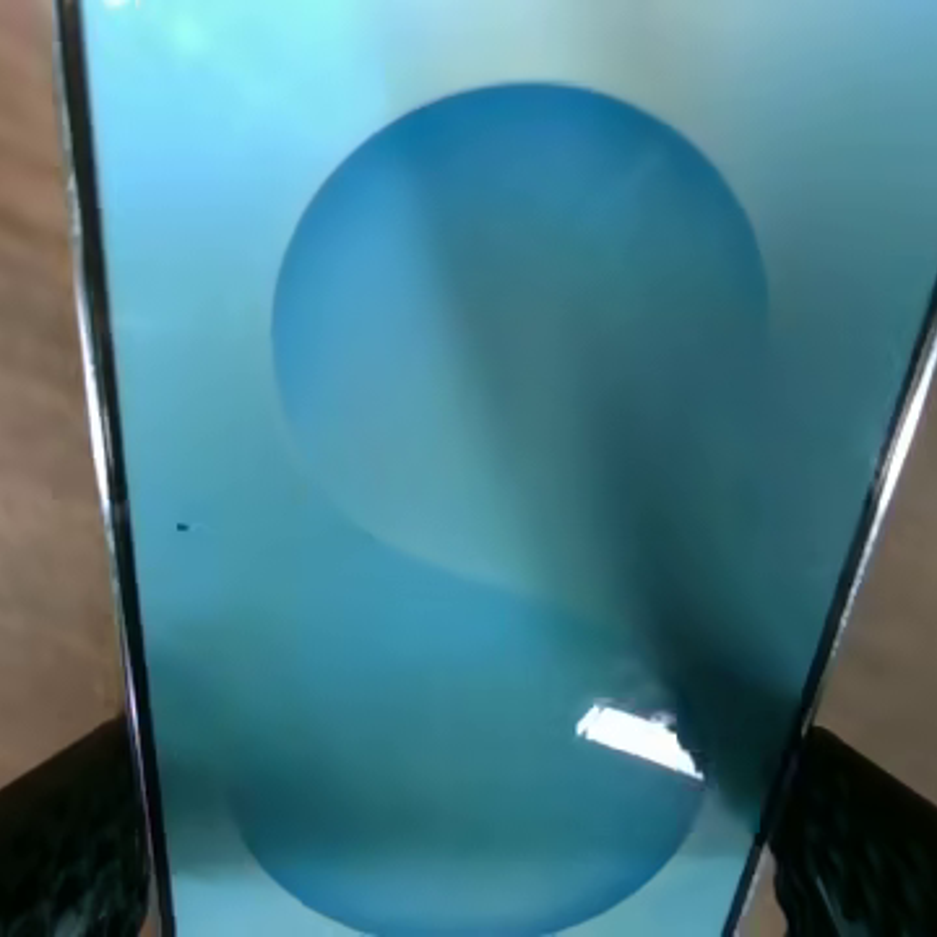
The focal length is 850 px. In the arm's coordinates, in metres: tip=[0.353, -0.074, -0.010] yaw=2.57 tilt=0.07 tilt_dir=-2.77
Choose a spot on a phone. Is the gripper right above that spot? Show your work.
Phone: pixel (495, 446)
Spot straight below the gripper: (460, 769)
Gap right in the picture ≈ 0.002 m
Gap up in the picture ≈ 0.041 m
Picture right, in the arm's axes = (cos(yaw), sin(yaw)) = (cos(2.57), sin(2.57)) = (-0.841, 0.541)
Picture up, in the arm's axes = (-sin(yaw), cos(yaw)) = (-0.541, -0.841)
Move = gap right × picture right + gap up × picture up = 0.002 × (-0.841, 0.541) + 0.041 × (-0.541, -0.841) = (-0.024, -0.033) m
New position = tip + move = (0.353, -0.074) + (-0.024, -0.033) = (0.329, -0.107) m
Length of the move = √((-0.024)² + (-0.033)²) = 0.041 m
Lined up (within 0.02 m)? 0.041 ≥ 0.02, so no
